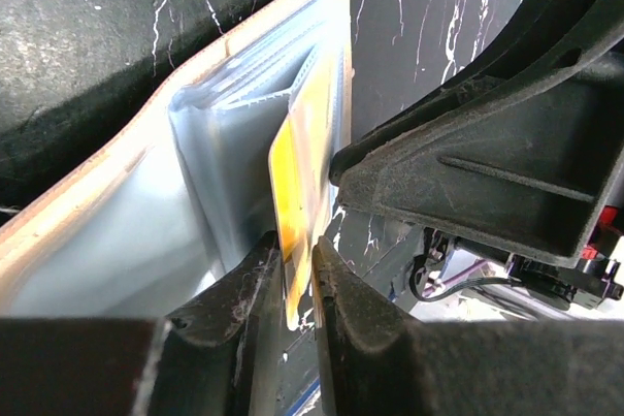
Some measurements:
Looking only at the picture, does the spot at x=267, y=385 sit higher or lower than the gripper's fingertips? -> lower
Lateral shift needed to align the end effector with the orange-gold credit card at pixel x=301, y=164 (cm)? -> right: 0.2 centimetres
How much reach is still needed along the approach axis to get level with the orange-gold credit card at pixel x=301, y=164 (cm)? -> 1.3 centimetres
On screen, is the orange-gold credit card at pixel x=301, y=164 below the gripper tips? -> no
